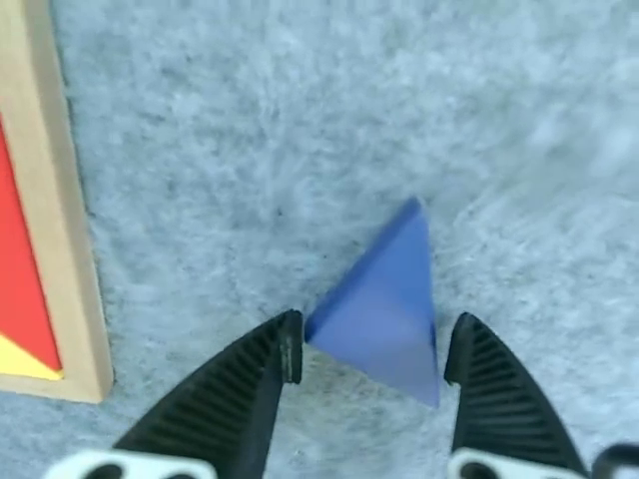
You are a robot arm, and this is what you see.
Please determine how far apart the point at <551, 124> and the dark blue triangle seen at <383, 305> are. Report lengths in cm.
5.7 cm

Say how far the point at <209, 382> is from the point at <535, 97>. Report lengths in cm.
9.1 cm

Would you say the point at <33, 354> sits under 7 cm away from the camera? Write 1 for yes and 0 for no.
0

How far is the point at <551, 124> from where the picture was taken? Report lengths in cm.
9.7 cm

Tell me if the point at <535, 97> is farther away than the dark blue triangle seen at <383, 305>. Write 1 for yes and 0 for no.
0

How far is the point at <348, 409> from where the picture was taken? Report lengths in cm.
14.7 cm

